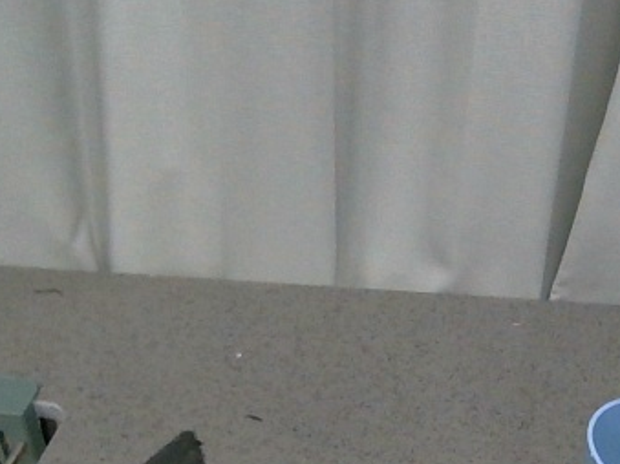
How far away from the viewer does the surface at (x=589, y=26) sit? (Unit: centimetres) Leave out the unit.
56.0
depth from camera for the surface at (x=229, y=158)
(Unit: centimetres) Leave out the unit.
62.9
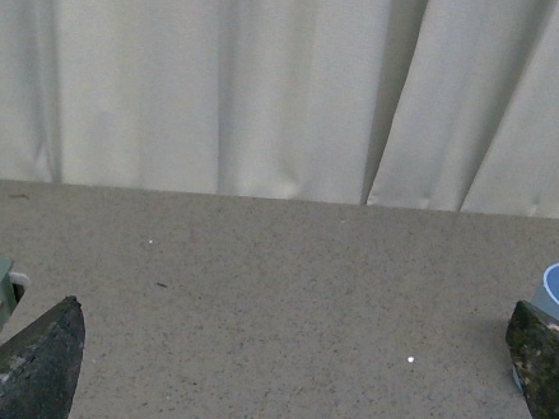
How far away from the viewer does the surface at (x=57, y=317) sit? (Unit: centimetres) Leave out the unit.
8.5
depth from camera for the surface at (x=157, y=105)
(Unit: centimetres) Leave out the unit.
60.0
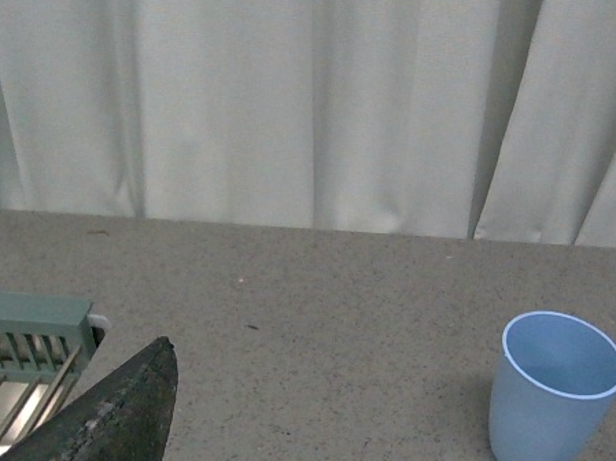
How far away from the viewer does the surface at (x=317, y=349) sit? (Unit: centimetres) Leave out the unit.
48.9
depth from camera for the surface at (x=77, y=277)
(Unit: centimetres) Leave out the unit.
58.3
